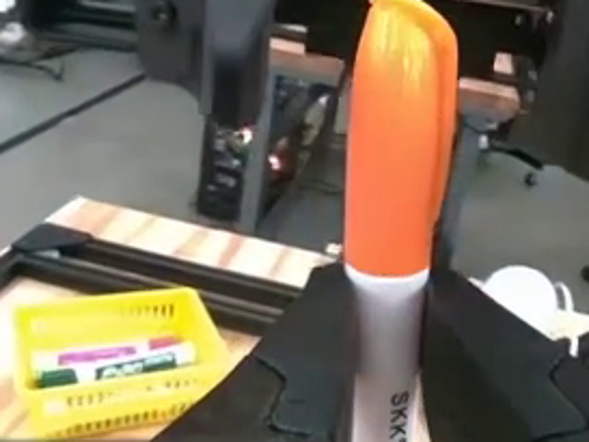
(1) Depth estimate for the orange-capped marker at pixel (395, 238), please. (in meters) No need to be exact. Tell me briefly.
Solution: The camera is 0.1m from the orange-capped marker at pixel (395, 238).
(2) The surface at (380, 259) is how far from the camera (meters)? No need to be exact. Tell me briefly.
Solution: Its depth is about 0.1m.
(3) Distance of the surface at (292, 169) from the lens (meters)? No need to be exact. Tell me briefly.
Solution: Roughly 2.7m.
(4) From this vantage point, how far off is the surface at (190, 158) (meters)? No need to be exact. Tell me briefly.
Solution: Its depth is about 3.4m.
